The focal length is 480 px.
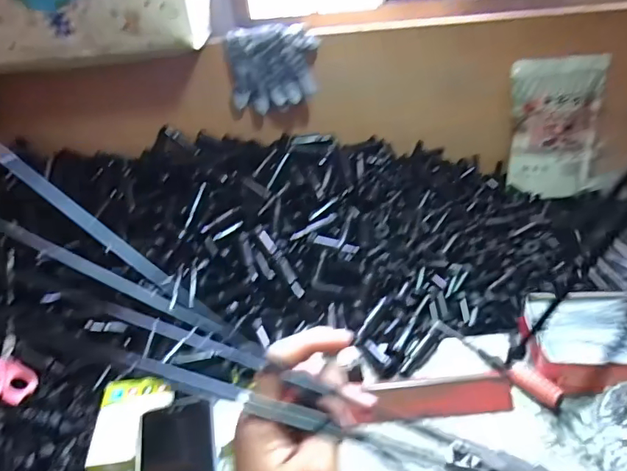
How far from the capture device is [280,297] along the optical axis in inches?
24.16

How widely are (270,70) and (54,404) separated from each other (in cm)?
51.6

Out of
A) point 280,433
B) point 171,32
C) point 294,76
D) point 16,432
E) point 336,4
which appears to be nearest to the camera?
point 280,433

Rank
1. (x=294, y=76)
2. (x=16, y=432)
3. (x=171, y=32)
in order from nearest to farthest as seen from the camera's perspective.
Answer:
(x=16, y=432)
(x=171, y=32)
(x=294, y=76)

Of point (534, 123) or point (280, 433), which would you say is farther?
point (534, 123)

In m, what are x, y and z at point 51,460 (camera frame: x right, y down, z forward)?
(-0.270, 0.232, 0.500)

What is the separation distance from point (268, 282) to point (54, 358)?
26.9cm

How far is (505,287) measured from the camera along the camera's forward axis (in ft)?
1.984

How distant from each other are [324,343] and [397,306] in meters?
0.356

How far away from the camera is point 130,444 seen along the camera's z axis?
486 mm

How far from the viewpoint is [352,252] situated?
24.53 inches

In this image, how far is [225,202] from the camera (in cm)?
66.9

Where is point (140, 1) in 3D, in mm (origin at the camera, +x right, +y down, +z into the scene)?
(-211, -286, 593)

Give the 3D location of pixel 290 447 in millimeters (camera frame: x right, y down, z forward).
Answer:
(-12, 108, 247)

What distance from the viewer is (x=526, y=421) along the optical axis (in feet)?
1.635

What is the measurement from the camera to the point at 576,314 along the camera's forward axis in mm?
550

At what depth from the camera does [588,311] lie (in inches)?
21.65

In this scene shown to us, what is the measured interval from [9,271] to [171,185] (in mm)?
242

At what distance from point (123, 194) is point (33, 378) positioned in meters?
0.278

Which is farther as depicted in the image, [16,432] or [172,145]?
[172,145]

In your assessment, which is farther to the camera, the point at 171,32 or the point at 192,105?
the point at 192,105

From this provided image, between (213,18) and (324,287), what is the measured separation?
44.8 centimetres

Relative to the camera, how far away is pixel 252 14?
91.1 cm
